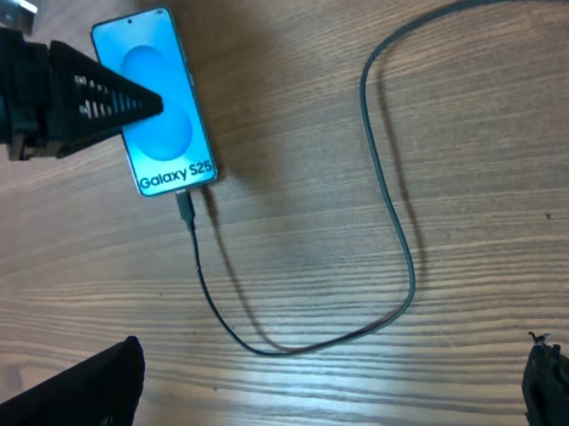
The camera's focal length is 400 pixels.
To line up on the phone, the camera view shows the gripper should go up.
To reach the phone, the hand has to go left.
The forward offset of the phone from the gripper's fingertips along the gripper's pointing direction is 27.6 cm.
